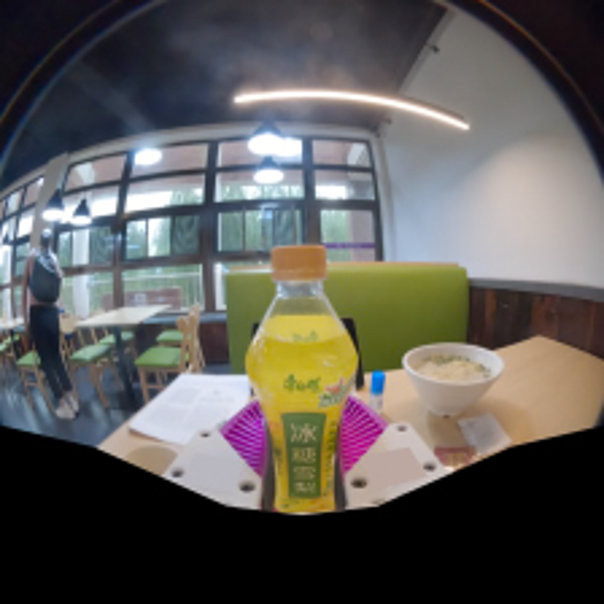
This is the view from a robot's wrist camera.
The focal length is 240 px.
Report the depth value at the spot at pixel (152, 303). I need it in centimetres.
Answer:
271.4 cm
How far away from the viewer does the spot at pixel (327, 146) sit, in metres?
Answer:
2.763 m
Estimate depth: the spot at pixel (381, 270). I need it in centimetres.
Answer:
109.3 cm
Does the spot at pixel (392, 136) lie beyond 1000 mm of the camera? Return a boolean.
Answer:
True
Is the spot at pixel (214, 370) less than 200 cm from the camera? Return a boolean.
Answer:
False
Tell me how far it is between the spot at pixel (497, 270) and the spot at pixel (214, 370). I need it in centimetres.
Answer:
282.9 cm
